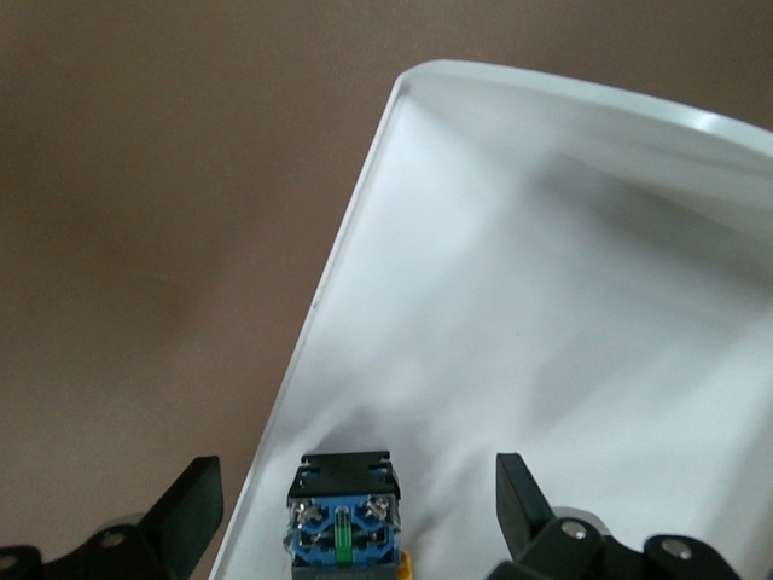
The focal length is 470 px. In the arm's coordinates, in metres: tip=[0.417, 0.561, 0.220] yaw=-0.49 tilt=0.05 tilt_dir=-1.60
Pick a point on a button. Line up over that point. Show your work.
Button: at (344, 508)
Going straight down, the gripper lands at: (358, 461)
Offset right in the picture: about -0.005 m
Offset up in the picture: about -0.010 m
Picture right, in the arm's axes = (cos(yaw), sin(yaw)) = (cos(-0.49), sin(-0.49)) = (0.882, -0.471)
Picture up, in the arm's axes = (-sin(yaw), cos(yaw)) = (0.471, 0.882)
Move = offset right * picture right + offset up * picture up = -0.005 * (0.882, -0.471) + (-0.010) * (0.471, 0.882) = (-0.009, -0.006) m
New position = tip + move = (0.417, 0.561) + (-0.009, -0.006) = (0.408, 0.555) m
Distance to move = sqrt((-0.009)^2 + (-0.006)^2) = 0.011 m
Lined up before moving (within 0.02 m)? 0.011 < 0.02, so yes
